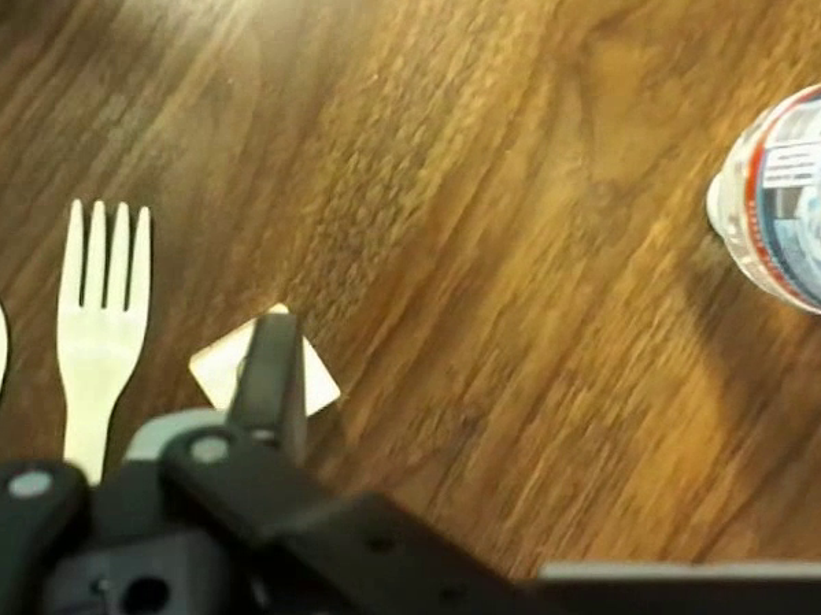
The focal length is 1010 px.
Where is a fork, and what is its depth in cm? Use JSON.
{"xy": [106, 275], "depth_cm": 28.8}
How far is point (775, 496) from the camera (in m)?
0.326
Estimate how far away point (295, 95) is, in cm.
29.8
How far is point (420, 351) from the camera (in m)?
0.305
